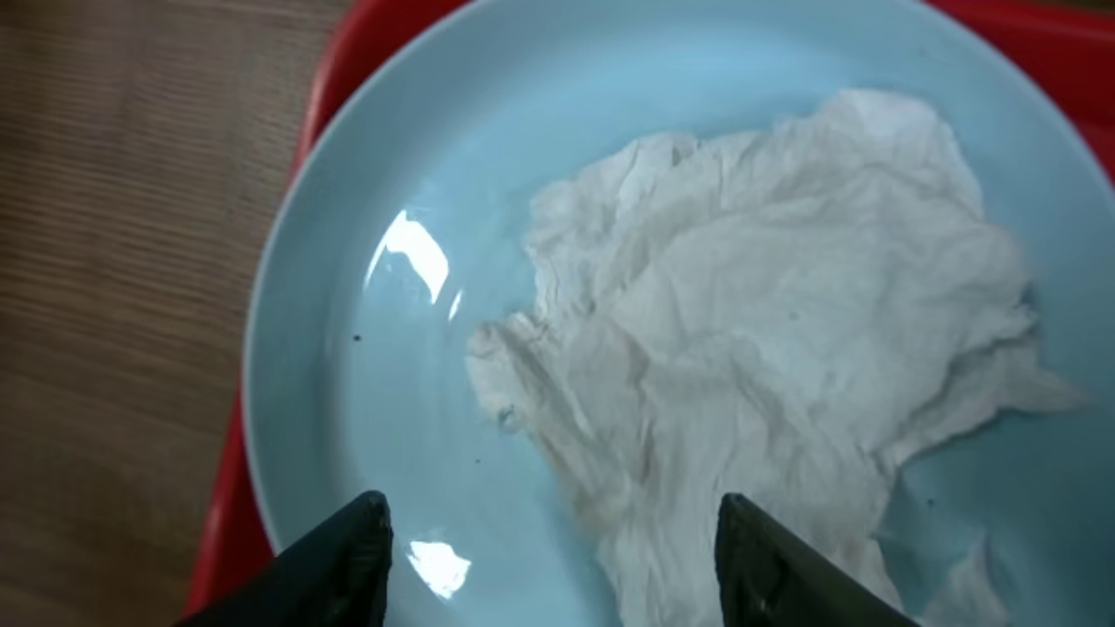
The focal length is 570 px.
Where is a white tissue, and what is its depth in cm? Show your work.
Location: (772, 337)
Edges: (566, 486), (1006, 233)
Span in pixels = √((1006 - 566)² + (486 - 233)²) = 508 px
True span ≈ 10.7 cm
Distance from the camera = focal length × true span / span in pixels = 570 × 10.7 / 508 = 12.0 cm
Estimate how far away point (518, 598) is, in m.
0.141
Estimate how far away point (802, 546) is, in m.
0.074
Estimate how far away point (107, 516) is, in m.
0.167
